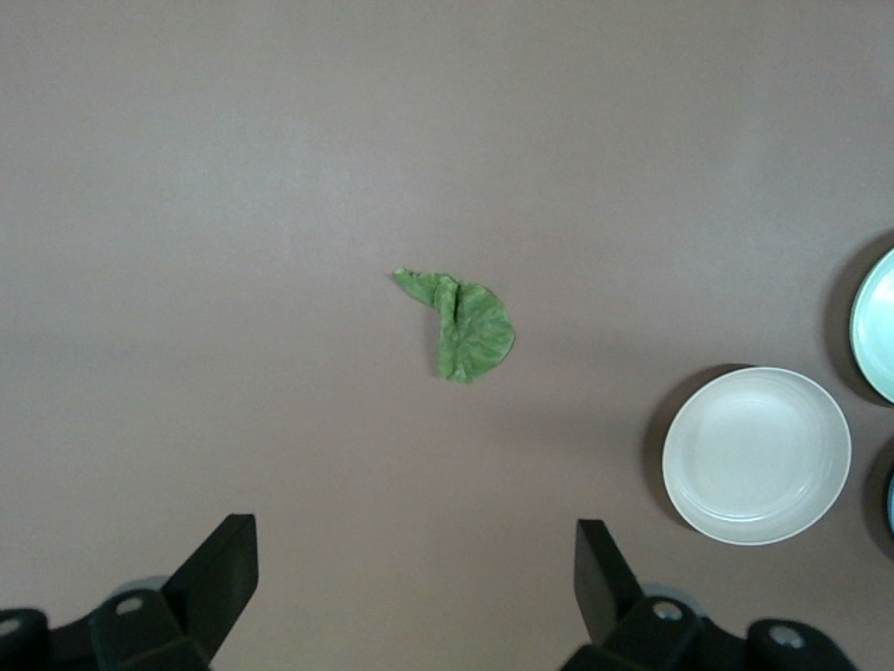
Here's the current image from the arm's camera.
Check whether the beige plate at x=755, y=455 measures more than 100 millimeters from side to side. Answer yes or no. Yes
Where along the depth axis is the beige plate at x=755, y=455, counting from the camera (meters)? The depth is 0.591 meters.
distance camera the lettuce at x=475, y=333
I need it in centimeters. It's 58.1 centimeters away.
